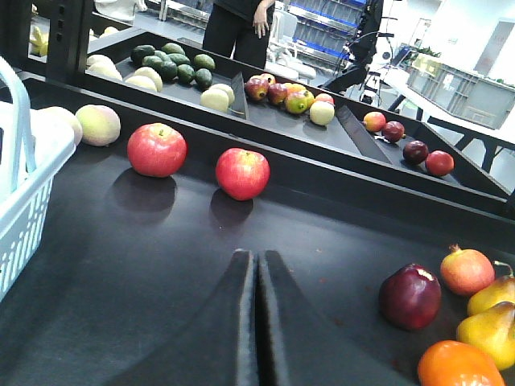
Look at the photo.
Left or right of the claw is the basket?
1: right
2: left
2: left
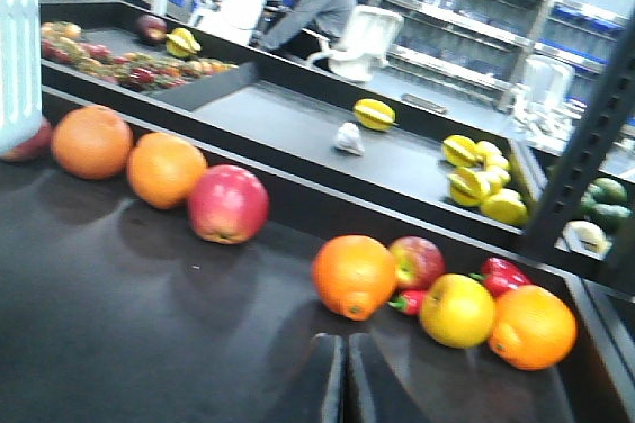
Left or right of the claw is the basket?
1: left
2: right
1: left
